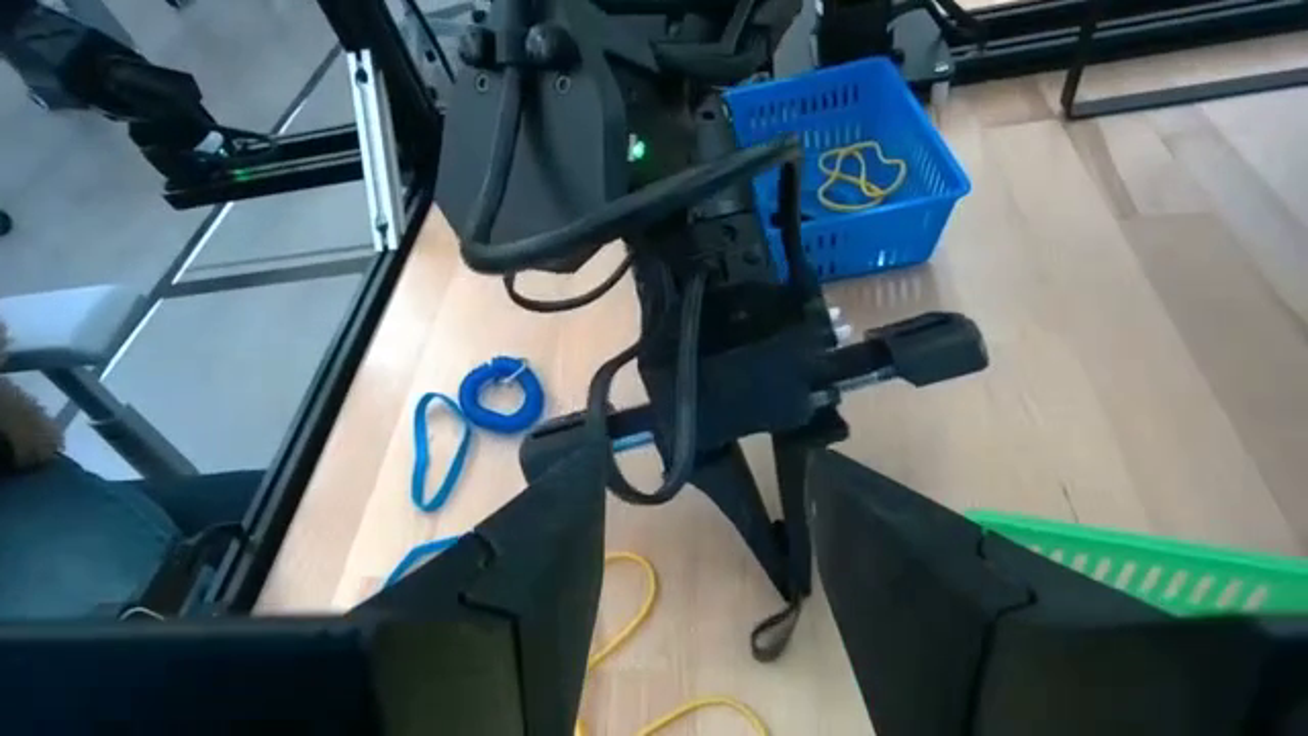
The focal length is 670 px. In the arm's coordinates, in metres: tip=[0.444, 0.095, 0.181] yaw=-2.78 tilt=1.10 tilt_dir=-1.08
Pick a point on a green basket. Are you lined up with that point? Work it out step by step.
Green basket: pixel (1192, 579)
Where the gripper would land if lowered vertically: below the image
Offset right in the image ≈ 0.136 m
Offset up in the image ≈ 0.032 m
Image right, in the arm's axes = (cos(yaw), sin(yaw)) = (cos(-2.78), sin(-2.78)) = (-0.935, -0.354)
Image up, in the arm's axes = (-sin(yaw), cos(yaw)) = (0.354, -0.935)
Move = offset right × image right + offset up × image up = 0.136 × (-0.935, -0.354) + 0.032 × (0.354, -0.935) = (-0.116, -0.078) m
Goal = tip + move = (0.444, 0.095) + (-0.116, -0.078) = (0.328, 0.017) m
Distance to move = √((-0.116)² + (-0.078)²) = 0.140 m
Lined up (within 0.02 m)? 0.140 ≥ 0.02, so no
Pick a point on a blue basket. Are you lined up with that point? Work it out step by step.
Blue basket: pixel (847, 103)
Where the gripper would land if lowered vertically: below the image
Offset right in the image ≈ 0.089 m
Offset up in the image ≈ 0.373 m
Image right, in the arm's axes = (cos(yaw), sin(yaw)) = (cos(-2.78), sin(-2.78)) = (-0.935, -0.354)
Image up, in the arm's axes = (-sin(yaw), cos(yaw)) = (0.354, -0.935)
Move = offset right × image right + offset up × image up = 0.089 × (-0.935, -0.354) + 0.373 × (0.354, -0.935) = (0.049, -0.380) m
Goal = tip + move = (0.444, 0.095) + (0.049, -0.380) = (0.493, -0.285) m
Distance to move = √(0.049² + (-0.380)²) = 0.383 m
Lined up (within 0.02 m)? 0.383 ≥ 0.02, so no
